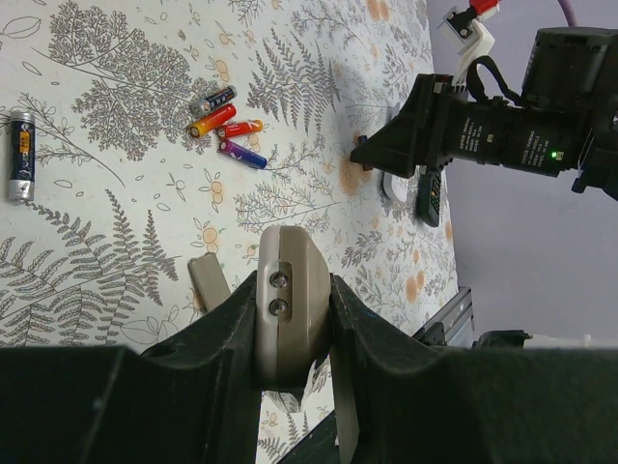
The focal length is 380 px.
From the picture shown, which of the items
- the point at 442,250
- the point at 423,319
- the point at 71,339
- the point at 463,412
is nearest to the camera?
the point at 463,412

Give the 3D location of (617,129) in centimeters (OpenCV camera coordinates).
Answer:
(25.0, -8.4, 29.6)

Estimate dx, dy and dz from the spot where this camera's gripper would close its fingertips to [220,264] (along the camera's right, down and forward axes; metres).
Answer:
(-0.058, 0.003, 0.131)

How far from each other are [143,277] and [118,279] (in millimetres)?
16

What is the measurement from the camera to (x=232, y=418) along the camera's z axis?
72 millimetres

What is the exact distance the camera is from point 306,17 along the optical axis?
1.276 ft

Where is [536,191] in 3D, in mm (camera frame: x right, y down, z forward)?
(434, -80, 692)

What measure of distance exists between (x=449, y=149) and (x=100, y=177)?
310 millimetres

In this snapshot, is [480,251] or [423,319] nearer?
[423,319]

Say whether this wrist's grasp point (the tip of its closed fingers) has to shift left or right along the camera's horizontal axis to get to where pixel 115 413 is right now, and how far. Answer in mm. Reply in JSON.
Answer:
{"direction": "left", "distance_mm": 16}

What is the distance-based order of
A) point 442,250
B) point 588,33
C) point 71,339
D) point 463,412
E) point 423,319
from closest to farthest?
point 463,412, point 71,339, point 588,33, point 423,319, point 442,250

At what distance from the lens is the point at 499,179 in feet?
2.348

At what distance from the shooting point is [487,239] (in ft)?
2.451

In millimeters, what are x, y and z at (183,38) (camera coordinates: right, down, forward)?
(-83, -140, 266)

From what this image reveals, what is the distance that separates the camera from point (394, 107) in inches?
20.92

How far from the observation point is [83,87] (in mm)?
210

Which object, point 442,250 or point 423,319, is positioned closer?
point 423,319

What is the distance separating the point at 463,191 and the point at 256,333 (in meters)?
0.743

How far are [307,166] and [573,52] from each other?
0.232 meters

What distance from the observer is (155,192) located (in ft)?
0.794

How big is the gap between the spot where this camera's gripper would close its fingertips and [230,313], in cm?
5.3

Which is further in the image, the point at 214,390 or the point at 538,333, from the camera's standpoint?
the point at 538,333

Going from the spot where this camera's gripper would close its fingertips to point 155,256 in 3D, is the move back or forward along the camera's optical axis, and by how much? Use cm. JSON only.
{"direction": "forward", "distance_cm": 9.0}

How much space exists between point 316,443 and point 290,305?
312 mm

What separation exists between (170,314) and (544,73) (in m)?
0.341

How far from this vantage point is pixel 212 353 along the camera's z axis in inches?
2.85

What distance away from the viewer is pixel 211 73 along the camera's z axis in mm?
285
